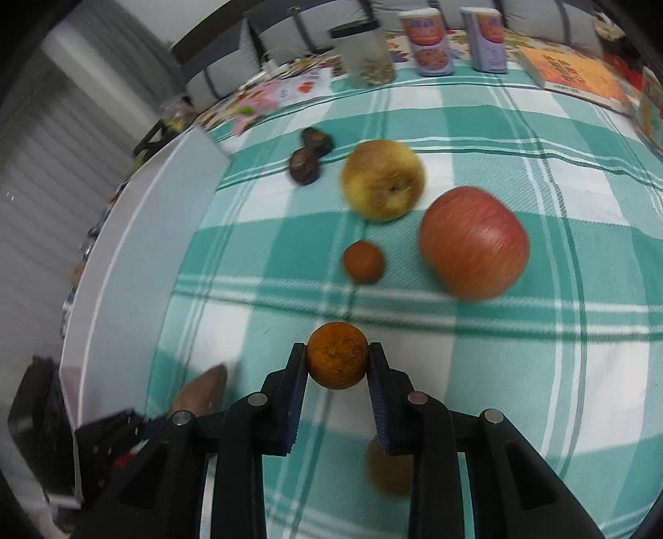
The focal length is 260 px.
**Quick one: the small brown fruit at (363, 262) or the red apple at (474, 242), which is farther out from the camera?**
the small brown fruit

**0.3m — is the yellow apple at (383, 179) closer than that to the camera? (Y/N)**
Y

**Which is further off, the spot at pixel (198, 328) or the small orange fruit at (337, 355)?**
the spot at pixel (198, 328)

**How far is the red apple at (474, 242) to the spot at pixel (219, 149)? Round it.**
0.41m

